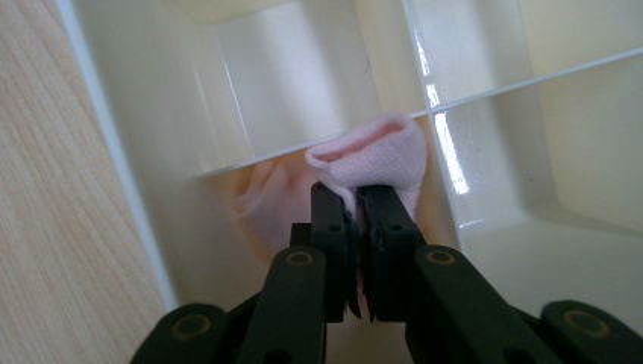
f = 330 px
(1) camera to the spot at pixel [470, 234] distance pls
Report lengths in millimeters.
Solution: The depth of the spot at pixel [470, 234] is 140 mm.
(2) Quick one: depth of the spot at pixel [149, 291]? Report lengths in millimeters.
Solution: The estimated depth of the spot at pixel [149, 291] from the camera is 142 mm.
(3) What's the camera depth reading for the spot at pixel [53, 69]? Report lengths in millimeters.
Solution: From the lens, the spot at pixel [53, 69] is about 130 mm away.
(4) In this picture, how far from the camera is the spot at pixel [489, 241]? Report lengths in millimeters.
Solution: The estimated depth of the spot at pixel [489, 241] from the camera is 140 mm.
